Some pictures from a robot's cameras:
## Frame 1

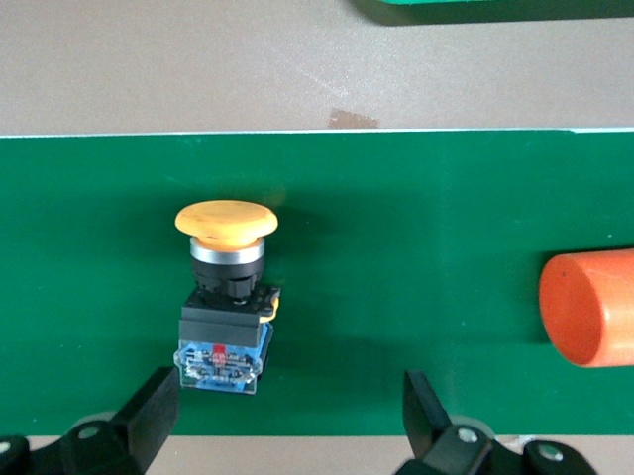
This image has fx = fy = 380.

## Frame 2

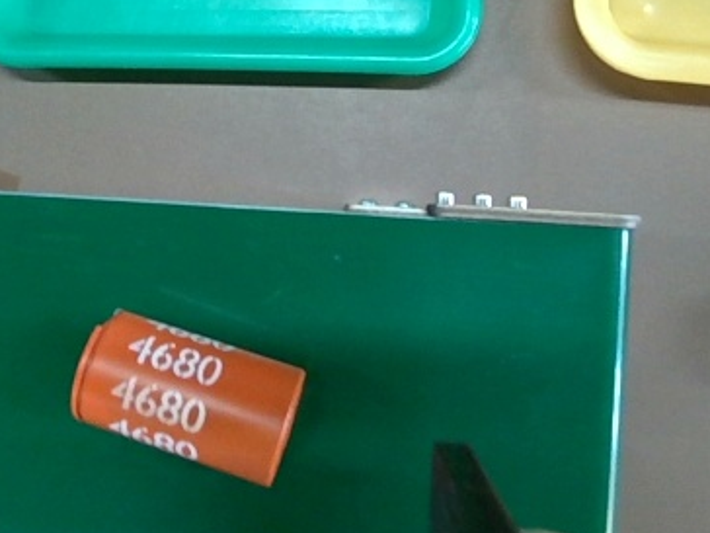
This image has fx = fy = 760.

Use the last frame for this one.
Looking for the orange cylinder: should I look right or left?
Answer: Left.
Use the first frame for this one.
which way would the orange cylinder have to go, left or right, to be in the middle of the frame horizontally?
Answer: Left.
